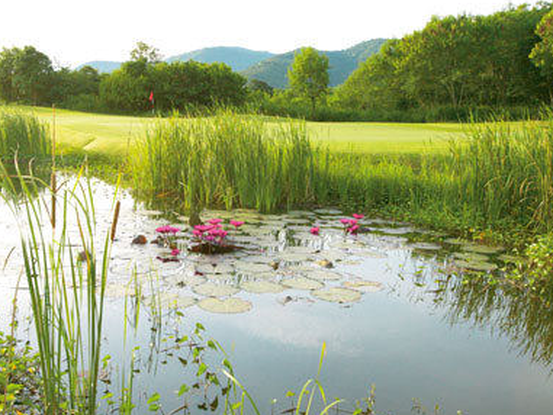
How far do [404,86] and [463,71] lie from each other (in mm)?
4233

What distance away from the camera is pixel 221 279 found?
3.66 metres

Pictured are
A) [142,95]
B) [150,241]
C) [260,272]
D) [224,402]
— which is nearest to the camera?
[224,402]

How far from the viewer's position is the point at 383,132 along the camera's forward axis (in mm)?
13449

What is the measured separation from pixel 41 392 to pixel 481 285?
2976mm

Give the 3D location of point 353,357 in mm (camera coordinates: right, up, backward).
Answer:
(367, -728, -2728)

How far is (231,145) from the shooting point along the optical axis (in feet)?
20.8

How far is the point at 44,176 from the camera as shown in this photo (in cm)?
858

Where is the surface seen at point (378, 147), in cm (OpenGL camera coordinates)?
(175, 105, -994)

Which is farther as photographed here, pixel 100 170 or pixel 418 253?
pixel 100 170

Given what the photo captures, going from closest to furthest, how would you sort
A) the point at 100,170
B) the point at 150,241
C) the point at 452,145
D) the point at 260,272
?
the point at 260,272
the point at 150,241
the point at 452,145
the point at 100,170

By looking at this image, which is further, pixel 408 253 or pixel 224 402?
pixel 408 253

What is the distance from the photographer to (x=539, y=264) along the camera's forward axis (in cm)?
407

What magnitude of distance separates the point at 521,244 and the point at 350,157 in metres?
3.29

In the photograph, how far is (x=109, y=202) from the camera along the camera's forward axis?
6.70m

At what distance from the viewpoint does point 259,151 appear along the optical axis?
20.2ft

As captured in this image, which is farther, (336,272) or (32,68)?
(32,68)

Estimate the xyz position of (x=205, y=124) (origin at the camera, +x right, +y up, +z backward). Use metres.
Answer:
(-0.88, 1.02, -6.78)

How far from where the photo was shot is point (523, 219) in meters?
5.39

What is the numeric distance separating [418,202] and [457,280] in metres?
2.45

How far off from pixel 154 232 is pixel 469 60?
3385 centimetres

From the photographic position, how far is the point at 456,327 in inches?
128

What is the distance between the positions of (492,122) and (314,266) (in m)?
3.07
